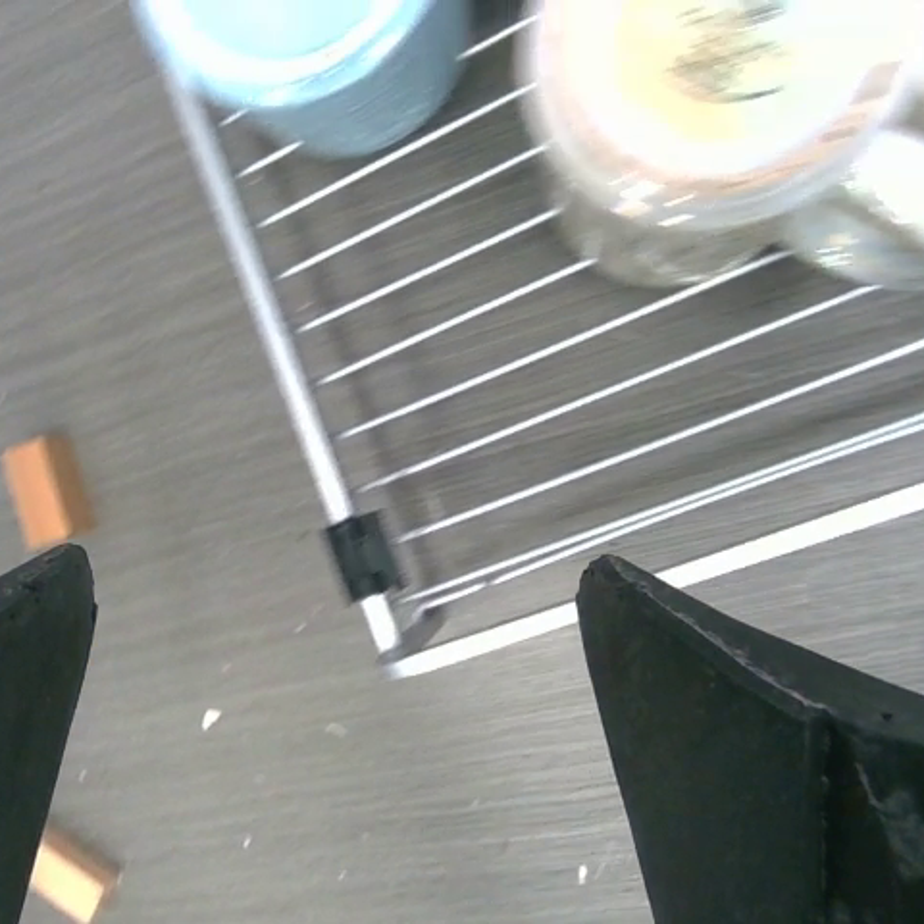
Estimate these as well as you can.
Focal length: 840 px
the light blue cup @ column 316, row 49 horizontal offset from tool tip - Left by 6 millimetres.
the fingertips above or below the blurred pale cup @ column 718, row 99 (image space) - Below.
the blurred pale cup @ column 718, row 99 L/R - Right.
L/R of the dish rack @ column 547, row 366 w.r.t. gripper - Right.
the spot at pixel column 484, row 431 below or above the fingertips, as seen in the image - Above.
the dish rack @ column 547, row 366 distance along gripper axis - 180 millimetres.
